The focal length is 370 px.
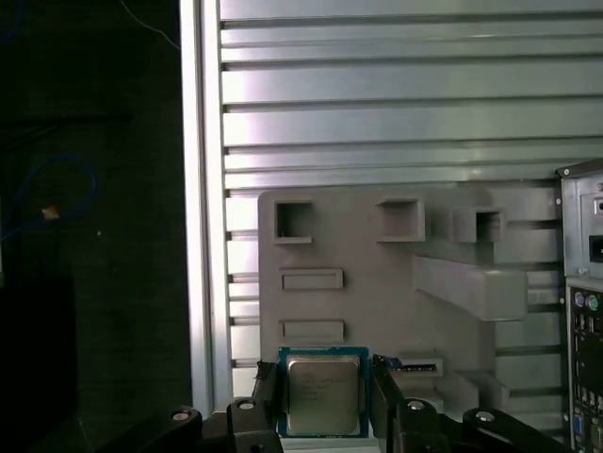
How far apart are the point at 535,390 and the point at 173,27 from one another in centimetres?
132.9

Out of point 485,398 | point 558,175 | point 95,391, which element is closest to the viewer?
point 485,398

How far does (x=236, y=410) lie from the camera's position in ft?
0.342

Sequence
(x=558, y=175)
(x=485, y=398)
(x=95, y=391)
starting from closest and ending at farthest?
(x=485, y=398), (x=558, y=175), (x=95, y=391)

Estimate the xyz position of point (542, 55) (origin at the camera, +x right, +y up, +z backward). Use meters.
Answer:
(0.231, 0.169, -0.354)

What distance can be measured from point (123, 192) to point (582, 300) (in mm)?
1207

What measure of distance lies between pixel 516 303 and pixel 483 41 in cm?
27.3

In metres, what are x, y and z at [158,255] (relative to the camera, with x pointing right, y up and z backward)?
(-0.457, -0.078, -1.187)

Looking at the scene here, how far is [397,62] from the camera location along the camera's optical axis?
352 mm

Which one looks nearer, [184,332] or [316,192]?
[316,192]

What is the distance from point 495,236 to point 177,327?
1078 millimetres

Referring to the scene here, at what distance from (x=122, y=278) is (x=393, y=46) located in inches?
43.79

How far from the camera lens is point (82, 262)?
1186 mm

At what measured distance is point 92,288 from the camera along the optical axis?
3.884 feet

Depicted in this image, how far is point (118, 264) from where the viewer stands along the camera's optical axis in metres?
1.187

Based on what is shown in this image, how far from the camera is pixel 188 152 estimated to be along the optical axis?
0.347 meters

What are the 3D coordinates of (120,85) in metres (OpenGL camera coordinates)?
(-0.588, 0.470, -1.195)

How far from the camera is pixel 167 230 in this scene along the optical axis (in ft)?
3.899

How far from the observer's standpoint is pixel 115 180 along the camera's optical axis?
119.2 cm

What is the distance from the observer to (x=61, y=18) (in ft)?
3.925

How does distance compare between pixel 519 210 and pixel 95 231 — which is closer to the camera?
pixel 519 210

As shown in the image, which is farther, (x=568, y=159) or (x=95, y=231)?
(x=95, y=231)

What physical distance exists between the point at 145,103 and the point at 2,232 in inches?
23.43
